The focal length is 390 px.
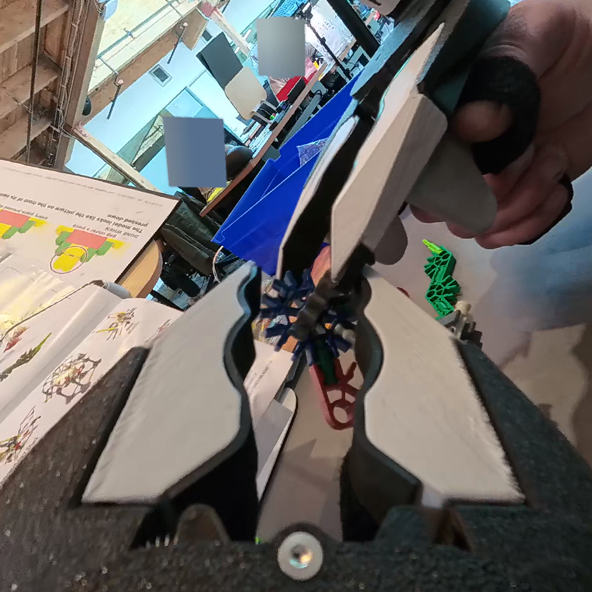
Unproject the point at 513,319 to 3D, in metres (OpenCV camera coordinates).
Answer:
(0.125, 0.014, 0.217)

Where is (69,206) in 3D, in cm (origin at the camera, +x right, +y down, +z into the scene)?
(-20.5, -8.0, 36.8)

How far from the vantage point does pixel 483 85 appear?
0.137m

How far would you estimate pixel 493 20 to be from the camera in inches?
5.03

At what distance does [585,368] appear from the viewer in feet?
0.561

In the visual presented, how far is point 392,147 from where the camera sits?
12.1 cm

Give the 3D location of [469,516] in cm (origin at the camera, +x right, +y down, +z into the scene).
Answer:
(2.7, 3.4, 5.8)

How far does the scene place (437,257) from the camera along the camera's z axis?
0.299 metres

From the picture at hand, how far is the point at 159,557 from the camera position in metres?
0.051

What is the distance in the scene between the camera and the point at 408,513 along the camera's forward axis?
0.058m

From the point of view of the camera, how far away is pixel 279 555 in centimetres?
5.1

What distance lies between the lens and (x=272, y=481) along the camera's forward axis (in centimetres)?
29.0
